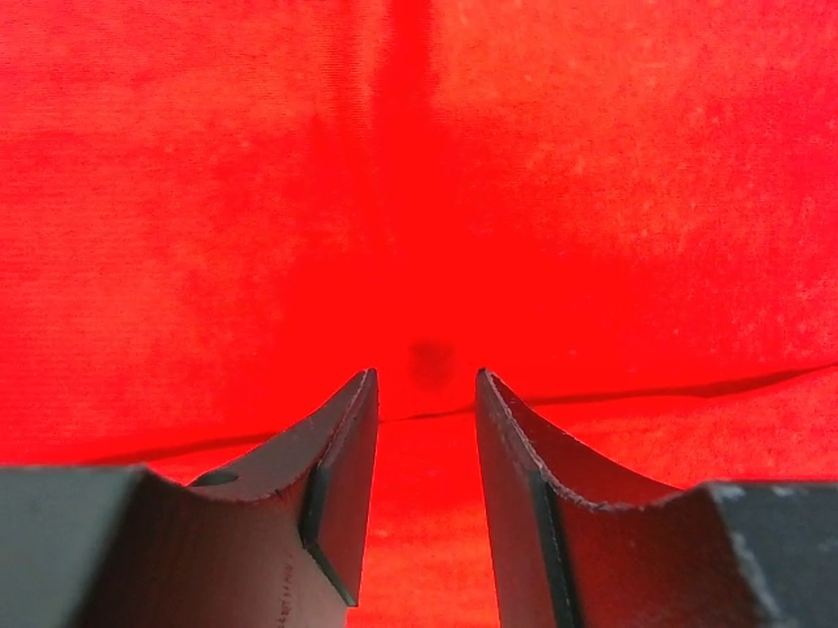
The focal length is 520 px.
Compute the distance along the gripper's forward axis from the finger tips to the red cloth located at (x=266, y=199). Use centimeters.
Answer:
Something like 5.3 cm.
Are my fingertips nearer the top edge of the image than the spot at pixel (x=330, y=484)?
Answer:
Yes.
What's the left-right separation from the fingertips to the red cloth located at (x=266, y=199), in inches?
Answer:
From here, 2.0 in to the left.
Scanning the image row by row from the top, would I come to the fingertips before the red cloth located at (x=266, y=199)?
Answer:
No.
